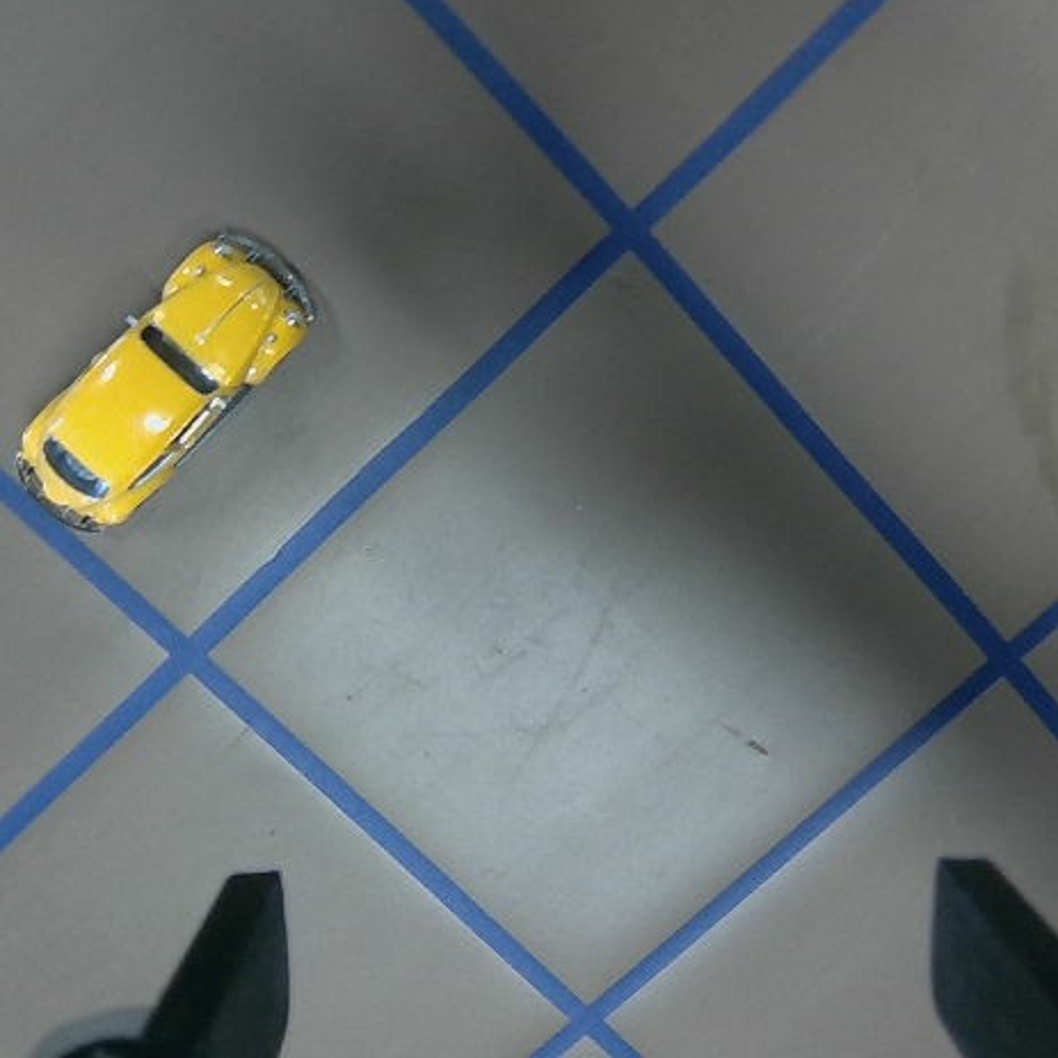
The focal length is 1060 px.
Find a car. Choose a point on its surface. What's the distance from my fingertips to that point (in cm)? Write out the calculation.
Where the fingertips would meet: at (600, 893), depth ≈ 16.0 cm
Car: at (165, 380), depth ≈ 36.2 cm
Forward = object depth − fingertip depth = 36.2 − 16.0 = 20.2 cm
Right of the fingertips ≈ -13.3 cm
Down from the fingertips ≈ -10.3 cm
Distance = √(forward² + right² + down²) = √(20.2² + (-13.3)² + (-10.3)²) = 26.3 cm
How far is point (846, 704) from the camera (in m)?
0.449
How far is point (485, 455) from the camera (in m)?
0.415
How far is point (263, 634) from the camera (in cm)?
42.3
